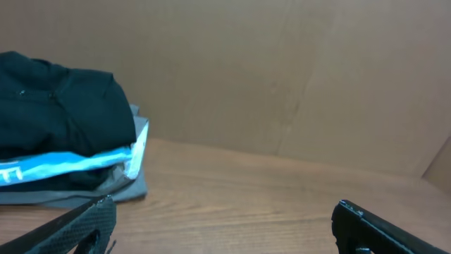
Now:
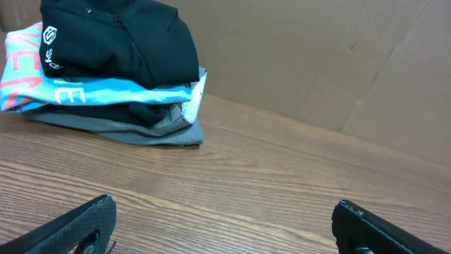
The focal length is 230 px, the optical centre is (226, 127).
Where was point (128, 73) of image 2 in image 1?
[66, 147]
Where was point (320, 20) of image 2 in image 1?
[243, 68]
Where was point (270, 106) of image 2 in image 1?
[212, 141]
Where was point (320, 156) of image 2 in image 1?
[258, 185]
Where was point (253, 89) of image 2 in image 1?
[194, 129]
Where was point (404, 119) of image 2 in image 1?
[325, 139]
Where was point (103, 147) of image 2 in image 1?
[46, 217]
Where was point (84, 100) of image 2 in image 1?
[21, 178]
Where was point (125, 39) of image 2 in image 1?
[60, 115]
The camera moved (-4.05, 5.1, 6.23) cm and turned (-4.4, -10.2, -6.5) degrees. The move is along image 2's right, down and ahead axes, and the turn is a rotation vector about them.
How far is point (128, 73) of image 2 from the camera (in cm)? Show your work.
Match in image 1: (66, 147)
Lens distortion: small
Corrected for the turn = (66, 147) rotated by (4.4, 10.2, 6.5) degrees = (120, 114)
Disparity in y = 114 - 73 = 41 px
Pixels from centre = 114 - 127 = -13 px
Depth = (focal length · move down - pixels from centre · move ahead) / disparity = (230 · 5.1 - (-13) · 6.23) / 41 = (1173 - (-80.99)) / 41 = 1253.99 / 41 = 30.6 cm
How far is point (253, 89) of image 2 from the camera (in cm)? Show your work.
Match in image 1: (194, 129)
Lens distortion: small
Corrected for the turn = (194, 129) rotated by (4.4, 10.2, 6.5) degrees = (236, 110)
Disparity in y = 110 - 89 = 21 px
Pixels from centre = 110 - 127 = -17 px
Depth = (focal length · move down - pixels from centre · move ahead) / disparity = (230 · 5.1 - (-17) · 6.23) / 21 = (1173 - (-105.91)) / 21 = 1278.91 / 21 = 60.9 cm
